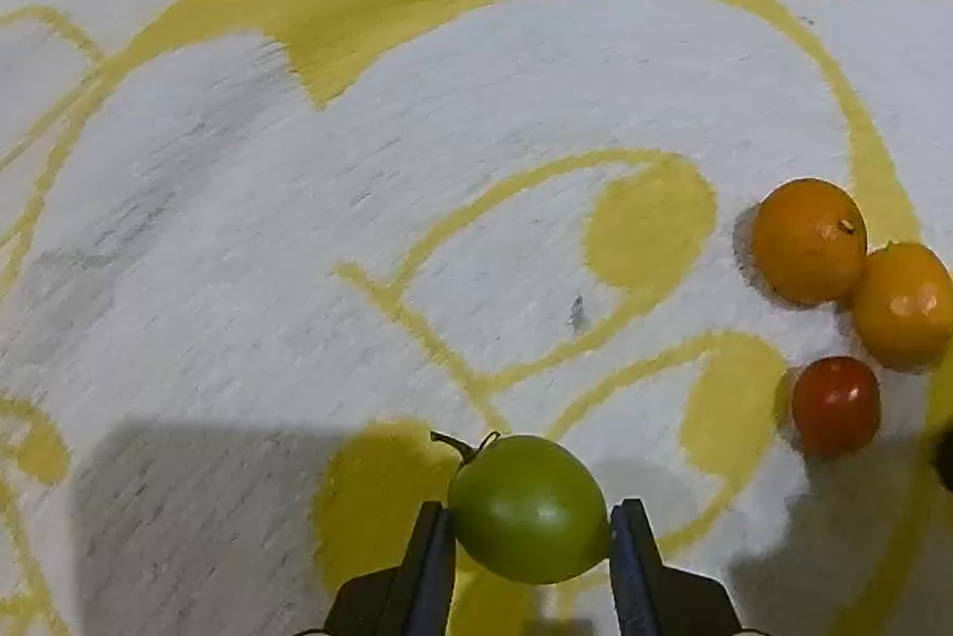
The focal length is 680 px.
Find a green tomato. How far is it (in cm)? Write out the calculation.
Location: (526, 508)
Edge pixels: (471, 455), (587, 571)
Apparent span = sqrt((587 - 471)^2 + (571 - 455)^2) = 164 px
Actual span: about 3.1 cm
Distance from the camera = focal length * actual span / apparent span = 680 * 3.1 / 164 = 12.9 cm
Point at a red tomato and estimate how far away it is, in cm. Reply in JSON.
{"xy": [835, 406], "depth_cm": 18.4}
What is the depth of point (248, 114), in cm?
19.4
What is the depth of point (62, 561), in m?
0.148
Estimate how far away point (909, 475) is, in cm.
20.0
